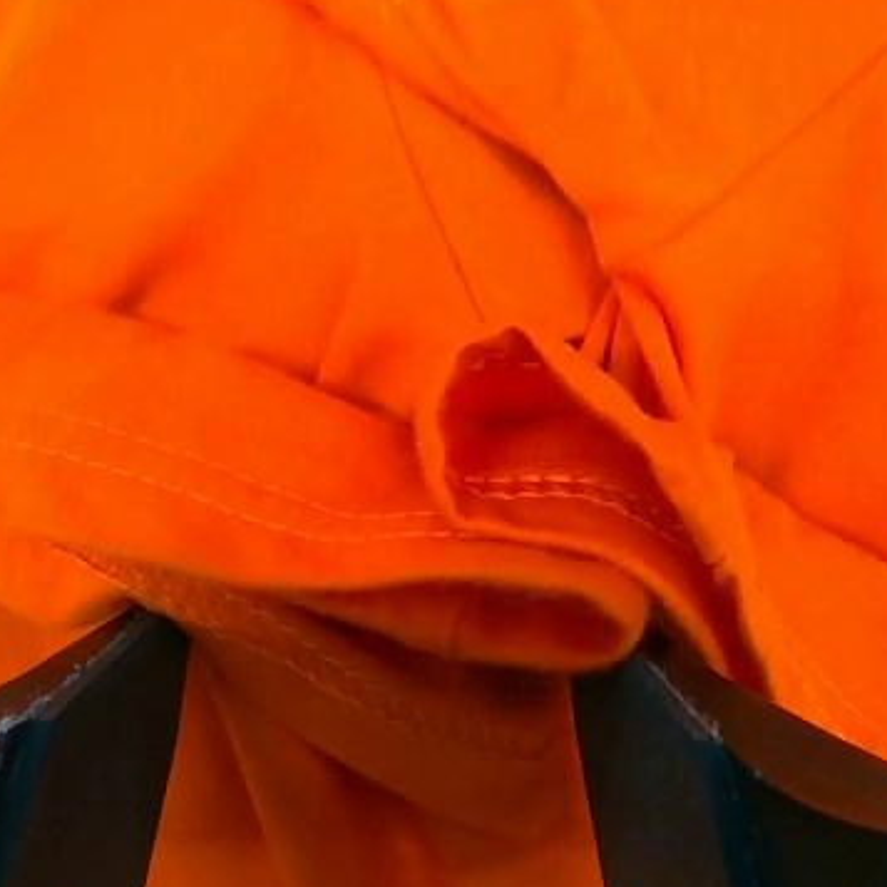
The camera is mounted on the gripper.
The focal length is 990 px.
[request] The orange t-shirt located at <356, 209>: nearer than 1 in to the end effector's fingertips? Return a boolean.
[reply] False
